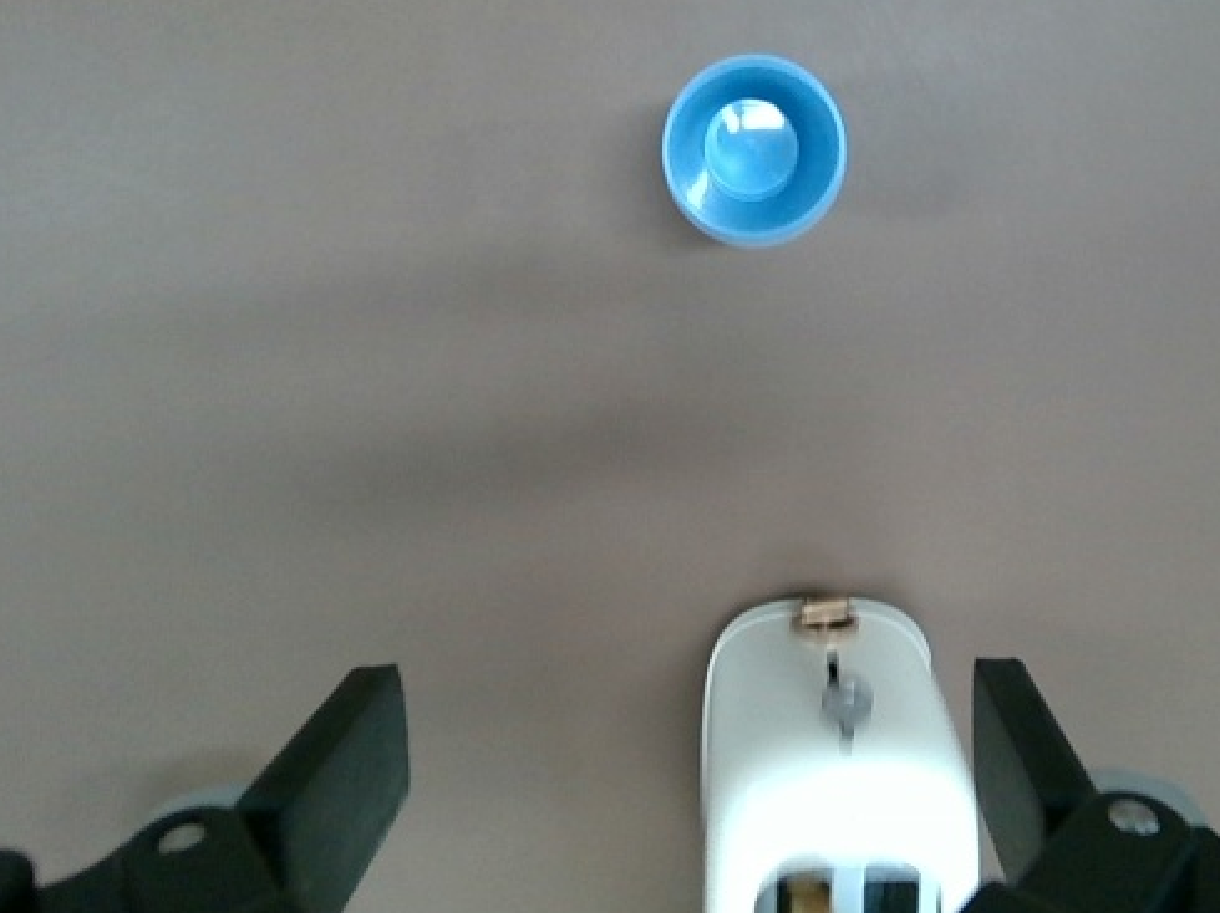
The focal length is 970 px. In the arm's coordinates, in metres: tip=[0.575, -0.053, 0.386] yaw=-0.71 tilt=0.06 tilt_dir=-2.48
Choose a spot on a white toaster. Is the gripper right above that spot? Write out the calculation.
White toaster: pixel (837, 782)
Spot straight below the gripper: (735, 313)
Offset right in the image ≈ 0.046 m
Offset up in the image ≈ -0.194 m
Image right, in the arm's axes = (cos(yaw), sin(yaw)) = (cos(-0.71), sin(-0.71)) = (0.758, -0.652)
Image up, in the arm's axes = (-sin(yaw), cos(yaw)) = (0.652, 0.758)
Move = offset right × image right + offset up × image up = 0.046 × (0.758, -0.652) + (-0.194) × (0.652, 0.758) = (-0.092, -0.177) m
Target = tip + move = (0.575, -0.053) + (-0.092, -0.177) = (0.483, -0.230) m
Distance to move = √((-0.092)² + (-0.177)²) = 0.199 m
Lined up (within 0.02 m)? 0.199 ≥ 0.02, so no
